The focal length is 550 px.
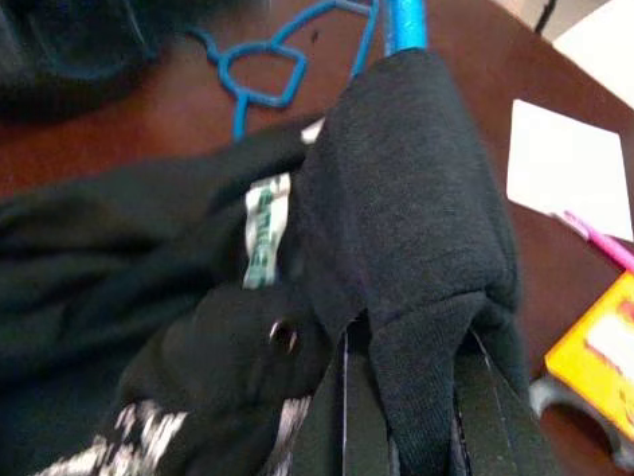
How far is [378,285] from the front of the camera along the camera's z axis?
81mm

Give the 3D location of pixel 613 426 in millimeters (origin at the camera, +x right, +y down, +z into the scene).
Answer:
(145, 92, 251)

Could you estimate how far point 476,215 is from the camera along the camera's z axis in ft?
0.262

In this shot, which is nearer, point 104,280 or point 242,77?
point 104,280

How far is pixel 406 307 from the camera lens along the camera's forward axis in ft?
0.246

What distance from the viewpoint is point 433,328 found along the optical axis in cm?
7.3

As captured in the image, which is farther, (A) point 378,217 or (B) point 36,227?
(B) point 36,227

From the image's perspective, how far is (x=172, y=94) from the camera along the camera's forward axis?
1.187 feet

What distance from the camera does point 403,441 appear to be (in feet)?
0.234

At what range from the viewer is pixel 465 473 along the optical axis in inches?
2.55

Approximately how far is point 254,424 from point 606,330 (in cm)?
22.6

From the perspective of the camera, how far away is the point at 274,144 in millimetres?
298

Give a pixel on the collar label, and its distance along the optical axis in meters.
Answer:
[259, 230], 0.264 meters

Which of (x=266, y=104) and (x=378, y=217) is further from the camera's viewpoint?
(x=266, y=104)

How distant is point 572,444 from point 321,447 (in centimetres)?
23.9

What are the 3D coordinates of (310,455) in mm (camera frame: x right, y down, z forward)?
(-1, 28, 70)

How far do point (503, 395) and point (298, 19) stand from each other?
0.412 meters

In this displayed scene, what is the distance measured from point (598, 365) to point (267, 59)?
29.7 cm
